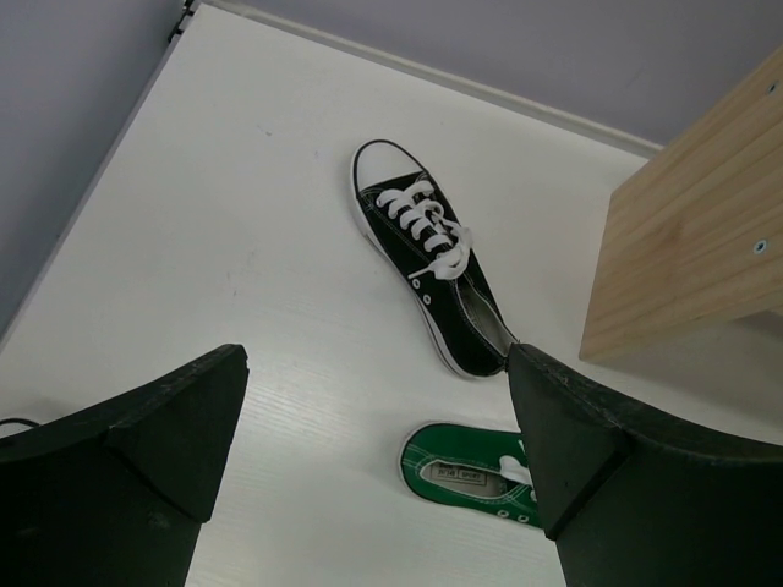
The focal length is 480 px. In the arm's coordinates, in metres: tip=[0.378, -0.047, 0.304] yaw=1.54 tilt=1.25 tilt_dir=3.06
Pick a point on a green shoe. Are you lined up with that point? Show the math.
Green shoe: at (455, 465)
Going straight down, the gripper lands at: (337, 432)
Gap right in the picture ≈ 0.087 m
Gap up in the picture ≈ -0.028 m
Picture right, in the arm's axes = (cos(yaw), sin(yaw)) = (cos(1.54), sin(1.54)) = (0.031, 1.000)
Picture up, in the arm's axes = (-sin(yaw), cos(yaw)) = (-1.000, 0.031)
Move = gap right × picture right + gap up × picture up = 0.087 × (0.031, 1.000) + (-0.028) × (-1.000, 0.031) = (0.031, 0.086) m
New position = tip + move = (0.378, -0.047) + (0.031, 0.086) = (0.409, 0.039) m
Length of the move = √(0.031² + 0.086²) = 0.091 m
Lined up (within 0.02 m)? 0.091 ≥ 0.02, so no
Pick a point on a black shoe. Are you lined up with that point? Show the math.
Black shoe: at (404, 213)
Going straight down, the gripper lands at: (337, 432)
Gap right in the picture ≈ 0.049 m
Gap up in the picture ≈ 0.179 m
Picture right, in the arm's axes = (cos(yaw), sin(yaw)) = (cos(1.54), sin(1.54)) = (0.031, 1.000)
Picture up, in the arm's axes = (-sin(yaw), cos(yaw)) = (-1.000, 0.031)
Move = gap right × picture right + gap up × picture up = 0.049 × (0.031, 1.000) + 0.179 × (-1.000, 0.031) = (-0.177, 0.055) m
New position = tip + move = (0.378, -0.047) + (-0.177, 0.055) = (0.201, 0.008) m
Length of the move = √((-0.177)² + 0.055²) = 0.185 m
Lined up (within 0.02 m)? 0.185 ≥ 0.02, so no
